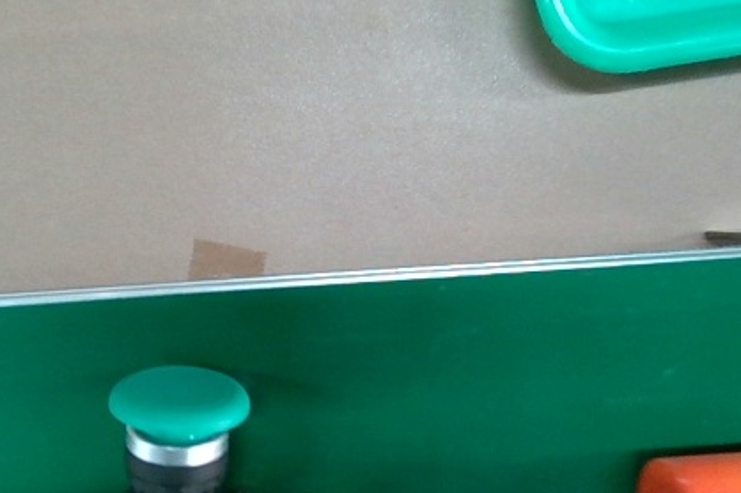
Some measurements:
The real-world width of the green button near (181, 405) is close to 3.9 cm.
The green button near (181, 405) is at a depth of 19.2 cm.
